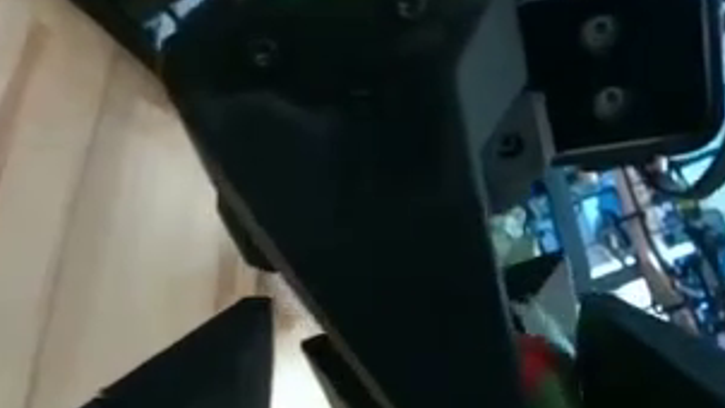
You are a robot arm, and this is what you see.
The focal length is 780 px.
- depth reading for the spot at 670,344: 3.4 inches.
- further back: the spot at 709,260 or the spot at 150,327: The spot at 709,260.
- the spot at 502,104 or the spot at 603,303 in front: The spot at 603,303.
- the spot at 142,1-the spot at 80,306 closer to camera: The spot at 80,306.
